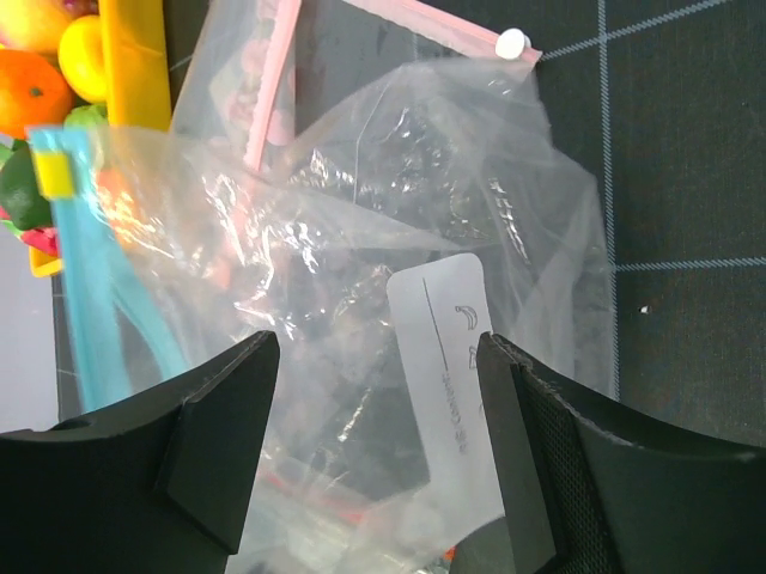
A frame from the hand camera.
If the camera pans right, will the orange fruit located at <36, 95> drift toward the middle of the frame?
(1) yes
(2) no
2
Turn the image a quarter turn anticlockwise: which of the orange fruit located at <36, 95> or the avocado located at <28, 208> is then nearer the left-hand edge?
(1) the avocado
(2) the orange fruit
2
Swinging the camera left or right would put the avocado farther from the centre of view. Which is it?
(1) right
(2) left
1
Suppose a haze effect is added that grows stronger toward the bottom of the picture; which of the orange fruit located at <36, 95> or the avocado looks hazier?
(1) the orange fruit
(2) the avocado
2
